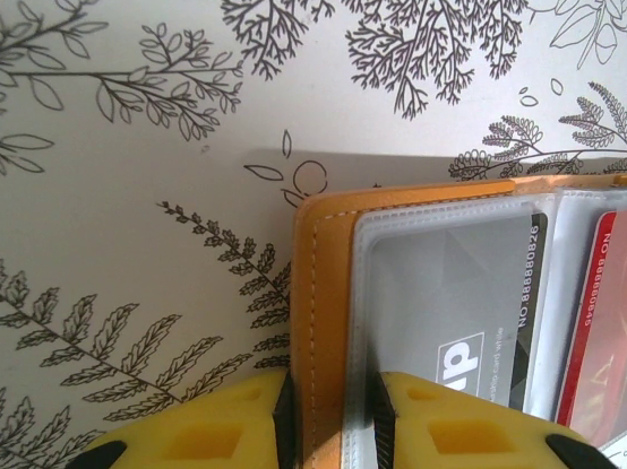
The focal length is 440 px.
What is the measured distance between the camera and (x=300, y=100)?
0.082 metres

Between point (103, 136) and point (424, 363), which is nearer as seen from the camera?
point (103, 136)

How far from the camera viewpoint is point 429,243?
90 millimetres

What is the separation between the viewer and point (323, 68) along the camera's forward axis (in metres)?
0.083

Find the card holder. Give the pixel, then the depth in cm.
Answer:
(320, 263), 7.9 cm

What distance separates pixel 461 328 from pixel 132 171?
0.252ft

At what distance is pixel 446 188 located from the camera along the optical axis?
0.091m

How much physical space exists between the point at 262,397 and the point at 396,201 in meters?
0.044

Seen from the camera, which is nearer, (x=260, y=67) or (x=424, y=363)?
(x=260, y=67)

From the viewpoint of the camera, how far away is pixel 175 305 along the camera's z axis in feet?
0.271

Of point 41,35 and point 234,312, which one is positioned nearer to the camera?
point 41,35

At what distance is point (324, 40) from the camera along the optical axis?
8.1 cm

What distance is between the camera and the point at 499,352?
110 millimetres

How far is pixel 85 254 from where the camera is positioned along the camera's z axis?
2.90 inches

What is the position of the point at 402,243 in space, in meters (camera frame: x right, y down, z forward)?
(0.018, 0.002, 0.087)

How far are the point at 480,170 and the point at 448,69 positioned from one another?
0.085 ft

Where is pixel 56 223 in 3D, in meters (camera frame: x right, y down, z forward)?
(-0.041, -0.002, 0.071)

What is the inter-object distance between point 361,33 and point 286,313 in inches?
2.29
